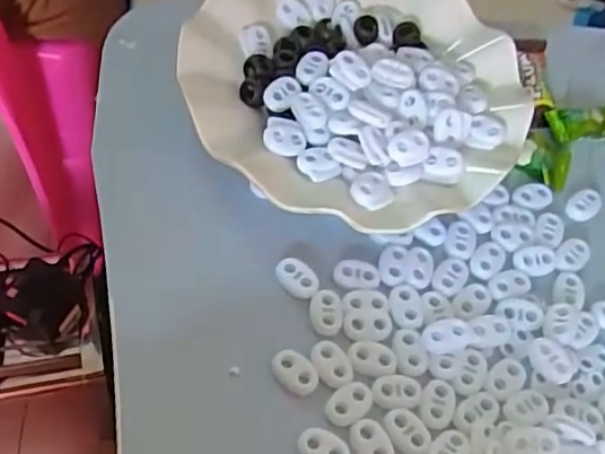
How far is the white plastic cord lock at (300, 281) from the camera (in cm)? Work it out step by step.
Endpoints: (279, 261), (313, 295)
Real size: about 2.2 cm
Apparent size = sqrt((313 - 279)^2 + (295 - 261)^2) = 48 px
Focal length: about 680 px
Depth = focal length * real size / apparent size = 680 * 2.2 / 48 = 31.2 cm
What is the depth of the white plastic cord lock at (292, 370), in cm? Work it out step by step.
Endpoints: (275, 355), (315, 389)
Real size: about 2.3 cm
Apparent size = sqrt((315 - 275)^2 + (389 - 355)^2) = 52 px
Depth = focal length * real size / apparent size = 680 * 2.3 / 52 = 30.1 cm
